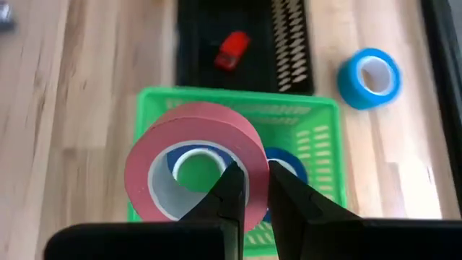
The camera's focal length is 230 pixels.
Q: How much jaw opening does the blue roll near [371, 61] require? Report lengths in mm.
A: About 65 millimeters, judging by the image.
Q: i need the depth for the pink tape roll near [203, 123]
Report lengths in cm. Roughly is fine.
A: 9 centimeters or so.
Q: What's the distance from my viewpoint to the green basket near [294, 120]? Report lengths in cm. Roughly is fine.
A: 22 centimeters, roughly.
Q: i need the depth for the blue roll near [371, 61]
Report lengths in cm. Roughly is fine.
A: About 25 centimeters.
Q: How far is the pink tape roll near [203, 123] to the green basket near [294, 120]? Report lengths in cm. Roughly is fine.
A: It comes to 14 centimeters.
